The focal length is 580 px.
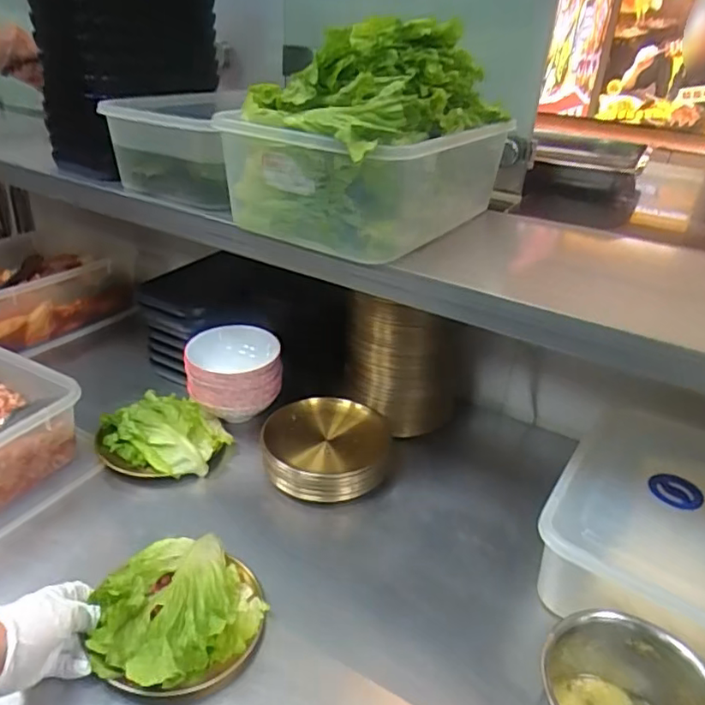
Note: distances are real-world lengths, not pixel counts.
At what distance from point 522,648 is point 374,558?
0.178m

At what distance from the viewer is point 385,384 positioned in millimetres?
806

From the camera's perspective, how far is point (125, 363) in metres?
0.997

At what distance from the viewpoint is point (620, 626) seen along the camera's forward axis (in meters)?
0.493

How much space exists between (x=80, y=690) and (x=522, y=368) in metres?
0.636

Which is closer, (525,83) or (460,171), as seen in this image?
(460,171)

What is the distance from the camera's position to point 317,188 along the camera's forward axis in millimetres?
556

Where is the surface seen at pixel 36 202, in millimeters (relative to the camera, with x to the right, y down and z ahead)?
(-718, -340, 1324)

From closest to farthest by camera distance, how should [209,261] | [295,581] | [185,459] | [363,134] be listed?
[363,134], [295,581], [185,459], [209,261]

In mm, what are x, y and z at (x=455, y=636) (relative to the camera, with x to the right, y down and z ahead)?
(105, 290, 597)

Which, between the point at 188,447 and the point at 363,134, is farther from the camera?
the point at 188,447

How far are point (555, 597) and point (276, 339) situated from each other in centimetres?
49.9

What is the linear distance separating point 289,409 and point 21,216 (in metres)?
0.958

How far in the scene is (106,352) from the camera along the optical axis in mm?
1016

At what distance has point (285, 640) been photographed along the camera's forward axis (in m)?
0.571

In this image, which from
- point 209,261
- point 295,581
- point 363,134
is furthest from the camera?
point 209,261

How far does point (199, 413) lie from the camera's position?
82.3cm

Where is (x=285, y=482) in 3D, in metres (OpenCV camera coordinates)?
(-0.083, 0.162, 0.725)

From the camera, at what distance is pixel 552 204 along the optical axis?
32.91 inches

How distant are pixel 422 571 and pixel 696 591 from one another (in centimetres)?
26.8

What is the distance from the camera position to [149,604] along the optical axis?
1.778 feet

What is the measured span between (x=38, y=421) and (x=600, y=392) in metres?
0.722
